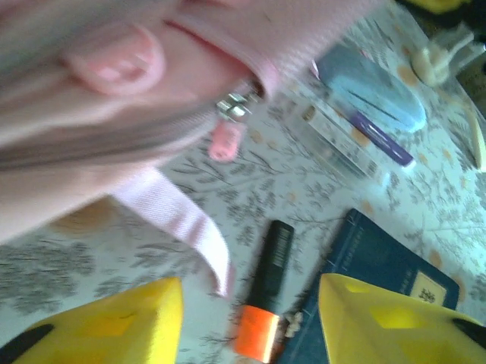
**Question:** Sorting objects by depth in ascending order, with depth measured from the camera, which comes last, the purple pen @ column 358, row 120 or the marker @ column 259, row 324?
**Answer:** the purple pen

**Question:** Does moving the marker @ column 259, row 324 a short way to the right in the image take it farther from the navy book @ column 365, row 254?
**Answer:** no

**Question:** To widen the gap between the navy book @ column 365, row 254 and the marker @ column 259, row 324, which way in the picture should the navy book @ column 365, row 254 be slid, left or right?
**Answer:** right

**Question:** If both were identical tools, which would look larger to this wrist camera, the marker @ column 259, row 324 or the purple pen @ column 358, row 120?
**Answer:** the marker

**Question:** If this image were spun half a turn, would the gripper appear right of the purple pen @ column 358, row 120?
**Answer:** yes

**Question:** From the camera's view, which side of the gripper is the purple pen @ column 358, row 120 not on, right or left?
**Answer:** left

